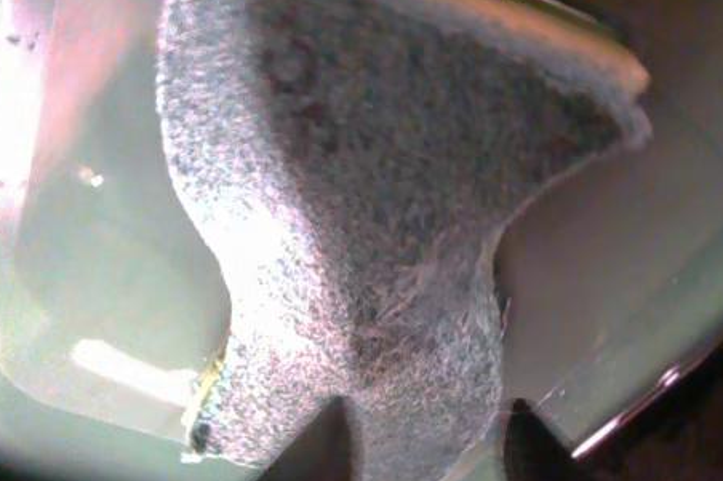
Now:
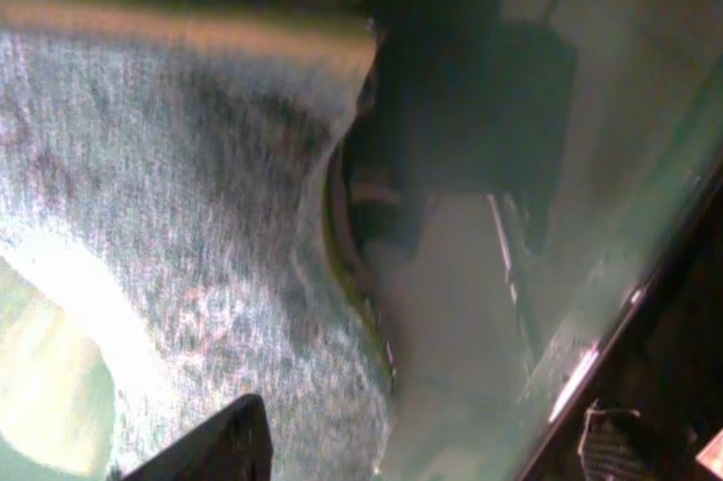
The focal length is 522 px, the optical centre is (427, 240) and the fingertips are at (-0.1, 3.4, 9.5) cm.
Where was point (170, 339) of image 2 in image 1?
[353, 308]
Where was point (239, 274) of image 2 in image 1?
[439, 253]
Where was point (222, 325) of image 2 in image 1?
[404, 301]
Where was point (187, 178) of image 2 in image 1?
[458, 155]
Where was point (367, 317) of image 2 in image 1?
[499, 309]
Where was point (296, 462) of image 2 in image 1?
[400, 439]
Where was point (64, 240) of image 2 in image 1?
[282, 191]
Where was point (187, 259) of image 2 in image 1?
[413, 233]
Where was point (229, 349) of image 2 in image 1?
[395, 327]
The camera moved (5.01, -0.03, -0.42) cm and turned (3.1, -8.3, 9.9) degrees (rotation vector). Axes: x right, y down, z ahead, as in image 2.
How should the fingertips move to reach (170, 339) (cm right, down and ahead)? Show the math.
Match in image 1: (353, 308)
Lens distortion: small
Corrected for the turn = (353, 308) rotated by (-3.1, 8.3, -9.9) degrees = (444, 341)
Parallax in x = 444 - 170 = 274 px
Pixels from centre = 444 - 427 = 17 px
Depth = (focal length · move right - pixels from centre · move ahead) / parallax = (522 · 5.01 - 17 · (-0.42)) / 274 = (2615.22 - (-7.14)) / 274 = 2622.36 / 274 = 9.6 cm
Right of the camera = (x - centre x) · depth / focal length = (170 - 427) · 9.6 / 522 = -4.7 cm
Down from the camera = (y - centre y) · depth / focal length = (339 - 240) · 9.6 / 522 = 1.8 cm
Offset = (right, down, depth) - fingertips = (-4.7, 1.8, 9.6) - (-0.1, 3.4, 9.5) = (-4.6, -1.6, 0.1) cm
Is that point where the fingertips would close? maybe
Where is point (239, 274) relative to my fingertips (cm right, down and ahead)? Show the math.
Match in image 1: (439, 253)
Lens distortion: small
Corrected for the turn = (439, 253) rotated by (-3.1, 8.3, -9.9) degrees = (520, 273)
Parallax in x = 520 - 239 = 281 px
Pixels from centre = 520 - 427 = 93 px
Depth = (focal length · move right - pixels from centre · move ahead) / parallax = (522 · 5.01 - 93 · (-0.42)) / 281 = (2615.22 - (-39.06)) / 281 = 2654.28 / 281 = 9.4 cm
Right of the camera = (x - centre x) · depth / focal length = (239 - 427) · 9.4 / 522 = -3.4 cm
Down from the camera = (y - centre y) · depth / focal length = (274 - 240) · 9.4 / 522 = 0.6 cm
Offset = (right, down, depth) - fingertips = (-3.4, 0.6, 9.4) - (-0.1, 3.4, 9.5) = (-3.3, -2.8, -0.1) cm
Is that point where the fingertips would close? no
